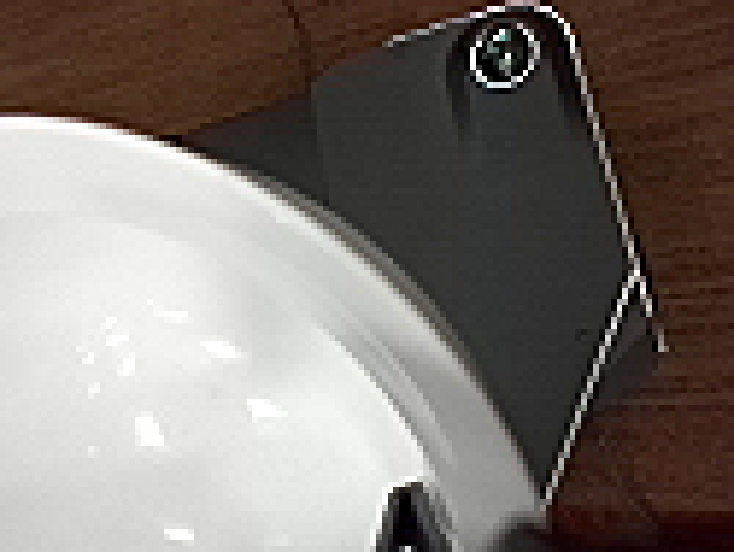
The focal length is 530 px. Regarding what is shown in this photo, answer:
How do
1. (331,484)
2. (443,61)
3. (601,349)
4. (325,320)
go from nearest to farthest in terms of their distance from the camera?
(325,320) < (331,484) < (601,349) < (443,61)

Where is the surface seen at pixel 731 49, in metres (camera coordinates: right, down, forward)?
(0.389, -0.243, 0.561)

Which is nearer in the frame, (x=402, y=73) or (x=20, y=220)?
(x=20, y=220)

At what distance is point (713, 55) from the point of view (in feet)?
1.86

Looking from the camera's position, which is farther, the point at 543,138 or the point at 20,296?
the point at 543,138

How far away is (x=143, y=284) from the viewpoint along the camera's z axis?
14.9 cm

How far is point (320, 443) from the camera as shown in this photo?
5.96 inches

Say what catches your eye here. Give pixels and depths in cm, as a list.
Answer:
- white bowl [149, 367]: 15.4 cm

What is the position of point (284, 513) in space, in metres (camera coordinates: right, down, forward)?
(-0.024, 0.068, 0.153)

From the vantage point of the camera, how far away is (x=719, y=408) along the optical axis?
23.03 inches

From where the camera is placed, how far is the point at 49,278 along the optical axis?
0.482 feet

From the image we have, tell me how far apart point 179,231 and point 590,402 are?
32.1 cm

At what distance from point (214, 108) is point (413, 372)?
0.77 meters

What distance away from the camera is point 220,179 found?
4.51 inches

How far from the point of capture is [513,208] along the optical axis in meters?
0.40

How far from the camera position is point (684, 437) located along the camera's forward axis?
600 millimetres

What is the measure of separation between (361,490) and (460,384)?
56 millimetres

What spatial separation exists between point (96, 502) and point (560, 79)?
0.38m
